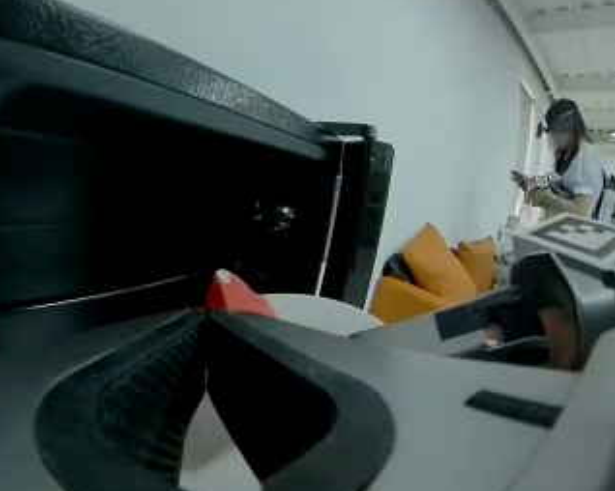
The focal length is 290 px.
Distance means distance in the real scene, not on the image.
The distance from pixel (322, 128) to pixel (320, 155) is 2.8 centimetres.
The distance from the camera to pixel (322, 128) is 28.9 centimetres.
The vector from pixel (333, 312) to pixel (298, 49) has a length of 106.3 centimetres.
Looking at pixel (333, 312) and pixel (298, 49), the camera sits closer to pixel (333, 312).
Relative to the camera, pixel (358, 55) sits at a depth of 115.3 centimetres.
Along the camera's viewing axis, pixel (320, 155) is 30.3 centimetres out.
Behind pixel (269, 2), at a greater camera distance, sits pixel (339, 39), by 24.6 centimetres.
